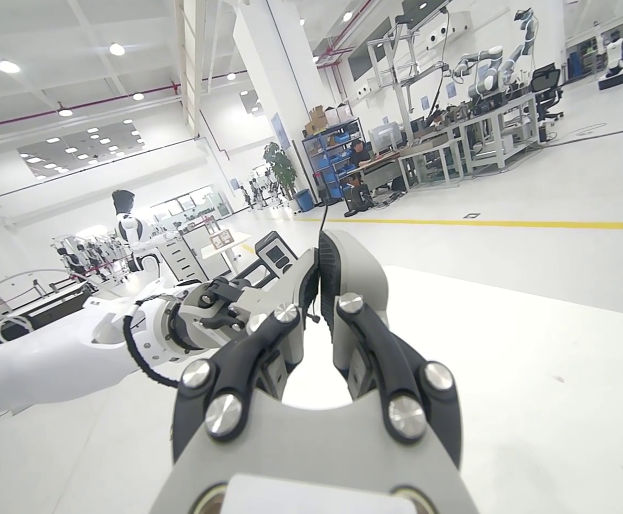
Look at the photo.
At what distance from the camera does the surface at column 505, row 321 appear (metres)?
Approx. 0.466 m

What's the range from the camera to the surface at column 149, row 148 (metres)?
Approx. 6.225 m

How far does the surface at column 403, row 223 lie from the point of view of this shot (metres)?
Approx. 2.961 m

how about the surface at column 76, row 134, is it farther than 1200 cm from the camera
Nope

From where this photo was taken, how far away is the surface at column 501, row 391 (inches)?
Approx. 14.5 in

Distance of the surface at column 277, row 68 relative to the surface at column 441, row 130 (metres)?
Approx. 2.893 m

